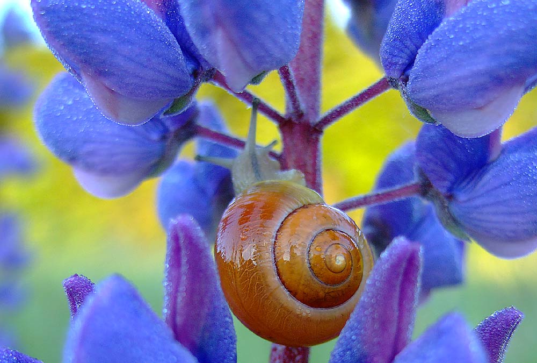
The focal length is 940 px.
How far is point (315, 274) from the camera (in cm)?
8.7
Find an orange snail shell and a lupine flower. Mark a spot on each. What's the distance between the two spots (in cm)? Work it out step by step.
Orange snail shell: pixel (290, 263), depth ~ 8.7 cm
Lupine flower: pixel (106, 139), depth ~ 10.6 cm
Difference in the image plane ~ 2.4 cm
Depth difference = 10.6 - 8.7 = 1.9 cm
Distance = sqrt(difference in the image plane**2 + depth difference**2) = sqrt(2.4**2 + 1.9**2) = 3.1 cm
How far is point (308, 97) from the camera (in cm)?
10.8
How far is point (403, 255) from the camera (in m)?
0.084
